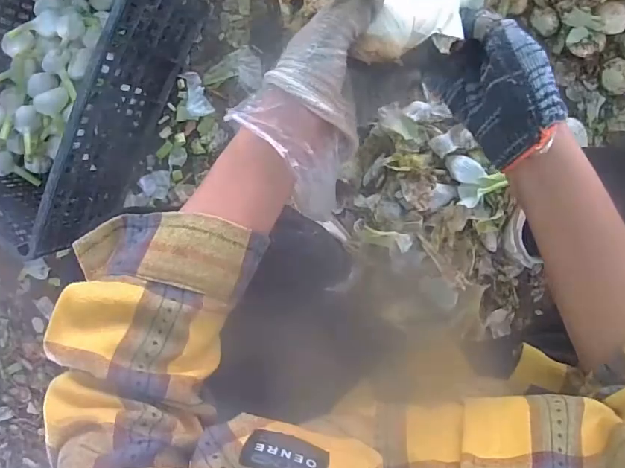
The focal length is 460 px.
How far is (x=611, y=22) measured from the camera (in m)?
0.549

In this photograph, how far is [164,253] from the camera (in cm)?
27.1

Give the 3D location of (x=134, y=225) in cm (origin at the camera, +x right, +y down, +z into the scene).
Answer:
(-12.0, -0.5, 29.5)

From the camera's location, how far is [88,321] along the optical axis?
0.827ft

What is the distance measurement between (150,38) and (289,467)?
1.882ft

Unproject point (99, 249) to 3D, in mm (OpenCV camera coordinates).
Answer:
(-149, 13, 299)

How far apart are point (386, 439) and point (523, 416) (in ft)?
0.281

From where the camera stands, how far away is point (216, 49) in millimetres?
676

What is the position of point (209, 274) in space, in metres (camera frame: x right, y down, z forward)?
(-0.063, 0.025, 0.277)

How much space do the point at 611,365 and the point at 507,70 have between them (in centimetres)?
20.7

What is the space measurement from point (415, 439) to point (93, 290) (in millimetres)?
212

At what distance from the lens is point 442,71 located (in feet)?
1.031

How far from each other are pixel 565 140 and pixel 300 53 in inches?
7.03

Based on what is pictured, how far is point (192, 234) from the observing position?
0.274m

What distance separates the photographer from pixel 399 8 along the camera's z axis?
0.268 metres

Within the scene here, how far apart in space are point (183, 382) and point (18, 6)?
2.255 feet

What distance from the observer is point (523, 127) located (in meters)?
0.257

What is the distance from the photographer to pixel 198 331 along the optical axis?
27.8 centimetres
